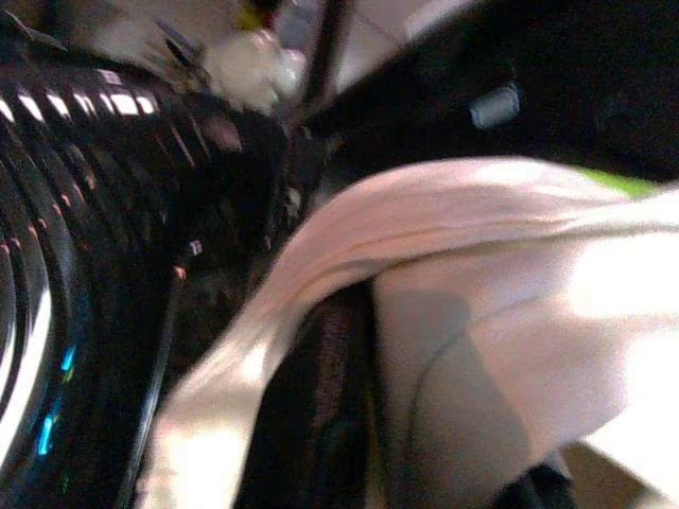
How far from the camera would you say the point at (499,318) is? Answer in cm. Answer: 6.5
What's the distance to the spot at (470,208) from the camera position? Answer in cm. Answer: 7.8
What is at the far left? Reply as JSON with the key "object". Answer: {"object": "shiny black ridged object"}
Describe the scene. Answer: A blurry close-up shows pale, fabric-like material draped across the right and centre, with a strip of it hanging toward the bottom left. Glossy black surfaces with curved ridges fill the left side, and more dark material lies at the upper right. Some indistinct pale items are visible in the background at the top.
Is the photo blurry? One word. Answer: Yes
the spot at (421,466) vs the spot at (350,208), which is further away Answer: spot at (350,208)
